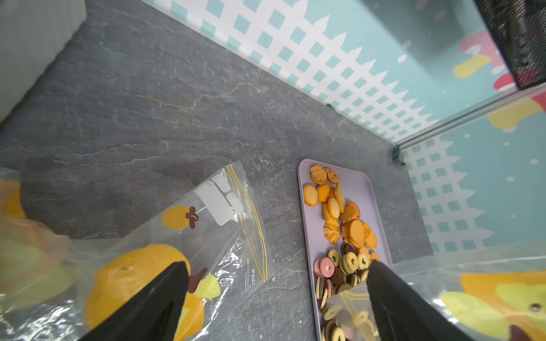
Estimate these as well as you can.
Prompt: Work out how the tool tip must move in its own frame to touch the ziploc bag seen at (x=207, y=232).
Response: left 7.2 centimeters; down 6.3 centimeters; forward 8.8 centimeters

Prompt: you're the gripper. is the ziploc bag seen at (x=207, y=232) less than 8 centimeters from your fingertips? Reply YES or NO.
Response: NO

